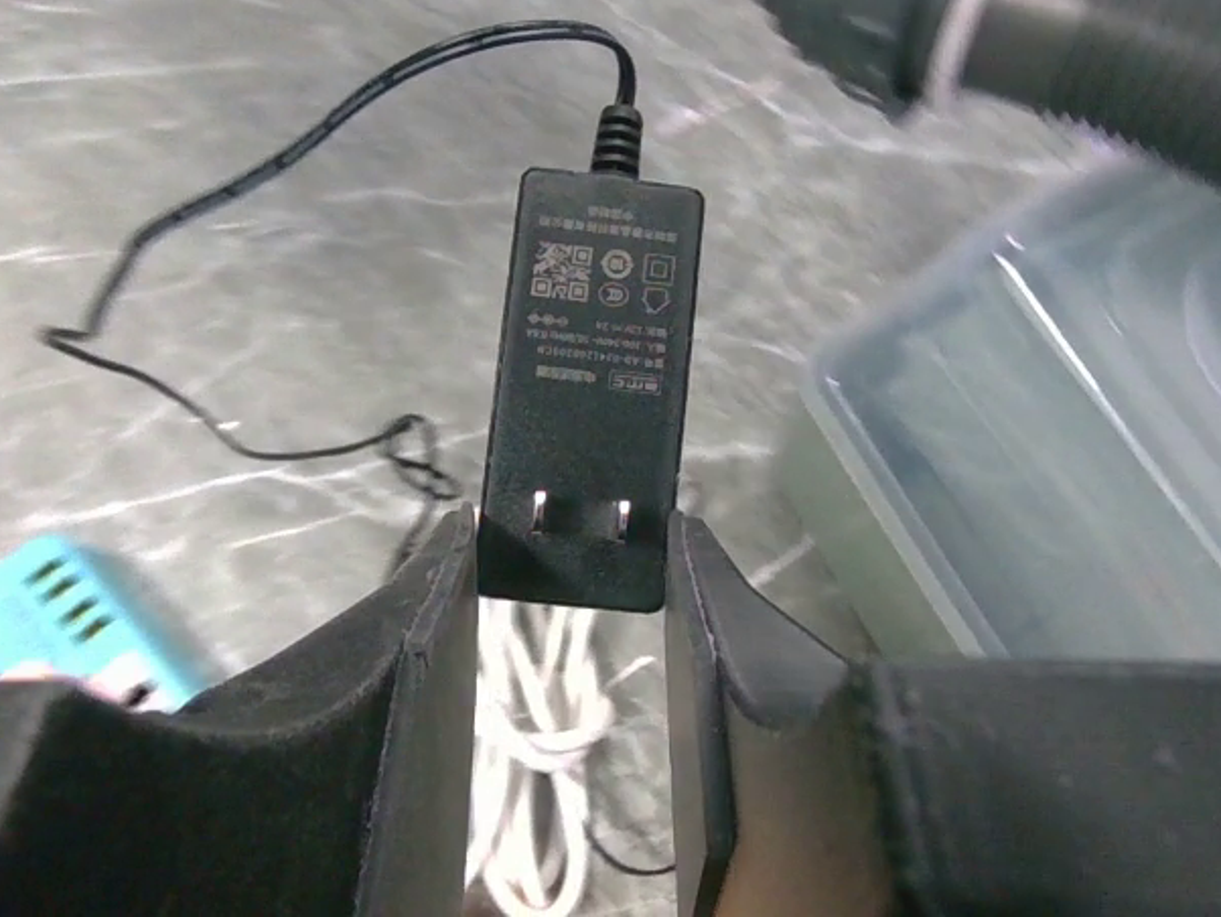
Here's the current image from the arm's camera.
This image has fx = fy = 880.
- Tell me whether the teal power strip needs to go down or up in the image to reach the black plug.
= up
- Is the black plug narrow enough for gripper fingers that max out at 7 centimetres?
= Yes
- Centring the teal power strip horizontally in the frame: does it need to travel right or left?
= right
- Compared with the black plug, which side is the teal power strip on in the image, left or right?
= left
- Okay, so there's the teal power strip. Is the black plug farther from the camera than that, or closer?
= closer
